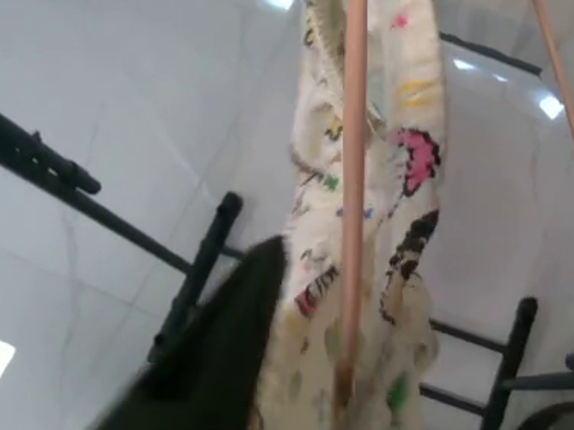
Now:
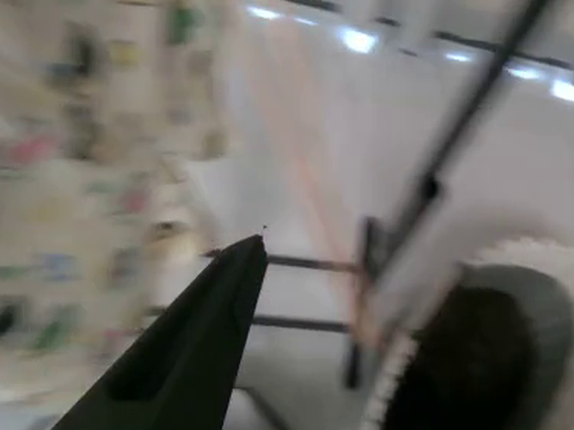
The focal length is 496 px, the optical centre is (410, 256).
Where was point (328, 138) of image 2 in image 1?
[503, 204]
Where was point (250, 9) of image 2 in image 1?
[454, 61]
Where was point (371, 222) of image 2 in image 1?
[532, 303]
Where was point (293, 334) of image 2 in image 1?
[426, 404]
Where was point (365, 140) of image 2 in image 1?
[541, 212]
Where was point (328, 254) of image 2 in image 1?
[479, 327]
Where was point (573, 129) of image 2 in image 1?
out of view
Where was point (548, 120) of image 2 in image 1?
out of view
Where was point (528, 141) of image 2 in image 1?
out of view
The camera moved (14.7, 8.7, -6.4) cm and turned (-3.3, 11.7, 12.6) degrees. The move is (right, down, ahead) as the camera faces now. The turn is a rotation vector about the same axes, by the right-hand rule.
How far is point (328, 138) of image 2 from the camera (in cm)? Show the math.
Same point in image 1: (503, 204)
Lens distortion: small
Corrected for the turn = (503, 204) rotated by (3.3, -11.7, -12.6) degrees = (385, 168)
Disparity in x = 385 - 328 = 57 px
Pixels from centre = 385 - 410 = -25 px
Depth = (focal length * move right - pixels from centre * move ahead) / disparity = (496 * 14.7 - (-25) * (-6.4)) / 57 = (7291.2 - 160) / 57 = 7131.2 / 57 = 125.1 cm
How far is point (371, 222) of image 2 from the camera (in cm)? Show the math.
Same point in image 1: (532, 303)
Lens distortion: small
Corrected for the turn = (532, 303) rotated by (3.3, -11.7, -12.6) degrees = (433, 258)
Disparity in x = 433 - 371 = 62 px
Pixels from centre = 433 - 410 = 23 px
Depth = (focal length * move right - pixels from centre * move ahead) / disparity = (496 * 14.7 - 23 * (-6.4)) / 62 = (7291.2 - (-147.2)) / 62 = 7438.4 / 62 = 120.0 cm
